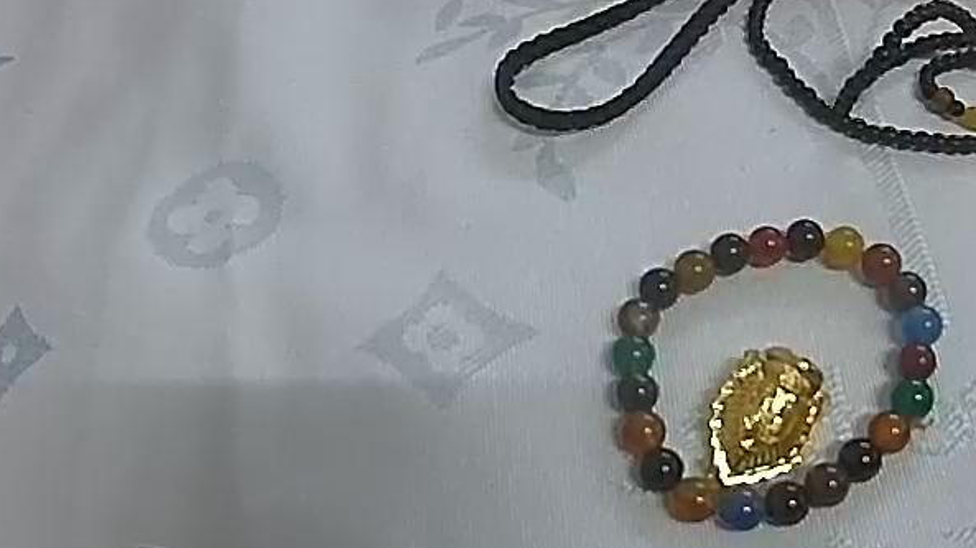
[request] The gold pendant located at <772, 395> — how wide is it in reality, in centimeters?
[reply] 2cm, roughly.
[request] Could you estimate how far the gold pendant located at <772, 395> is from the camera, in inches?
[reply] It's roughly 7in from the lens.
